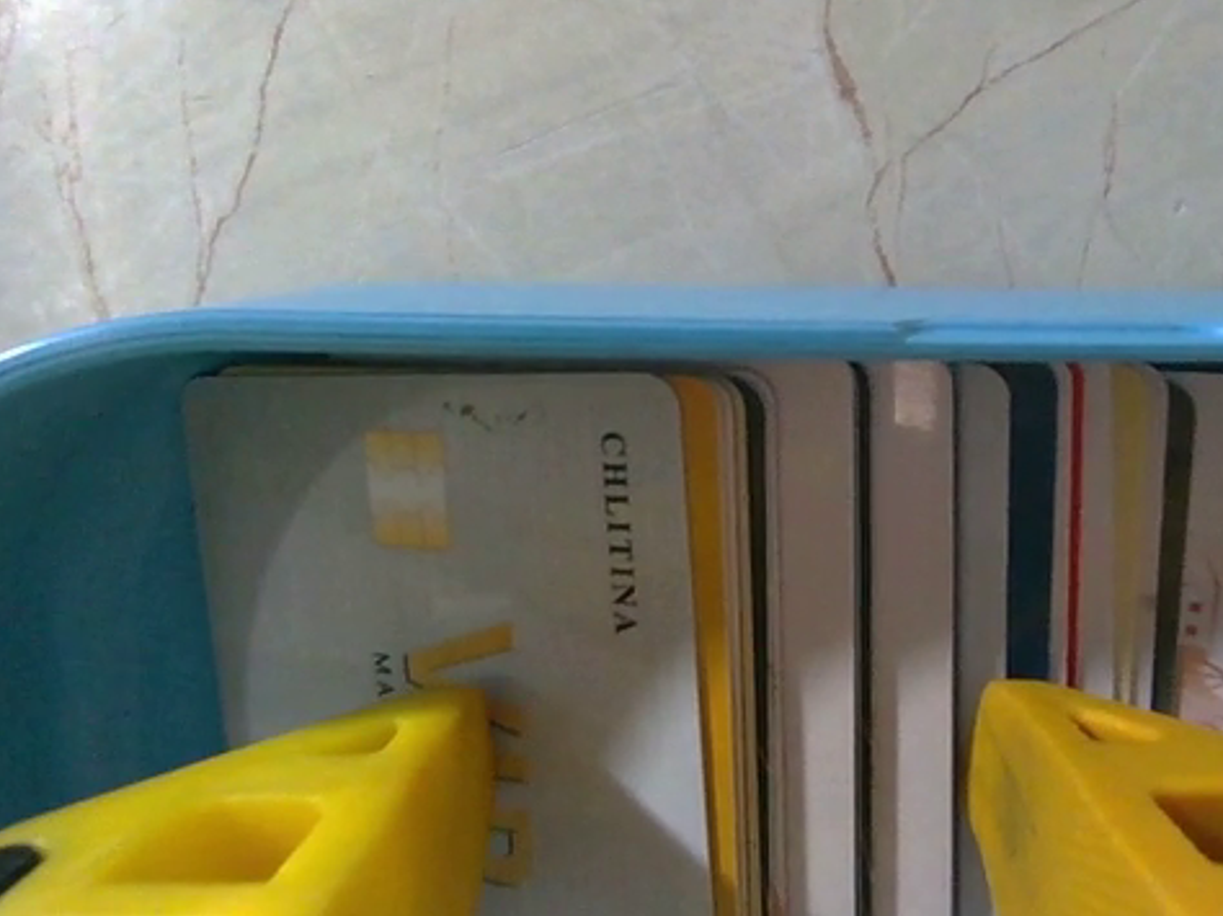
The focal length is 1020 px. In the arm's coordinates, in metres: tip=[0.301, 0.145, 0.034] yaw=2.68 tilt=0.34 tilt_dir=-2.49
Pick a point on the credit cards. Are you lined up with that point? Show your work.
Credit cards: at (424, 568)
Spot straight below the gripper: (737, 744)
Gap right in the picture: about -0.027 m
Gap up in the picture: about 0.018 m
Picture right, in the arm's axes = (cos(yaw), sin(yaw)) = (cos(2.68), sin(2.68)) = (-0.895, 0.445)
Picture up, in the arm's axes = (-sin(yaw), cos(yaw)) = (-0.445, -0.895)
Move = gap right * picture right + gap up * picture up = -0.027 * (-0.895, 0.445) + 0.018 * (-0.445, -0.895) = (0.016, -0.028) m
Goal = tip + move = (0.301, 0.145) + (0.016, -0.028) = (0.317, 0.117) m
Length of the move = sqrt(0.016^2 + (-0.028)^2) = 0.032 m
Lined up (within 0.02 m)? 0.032 >= 0.02, so no
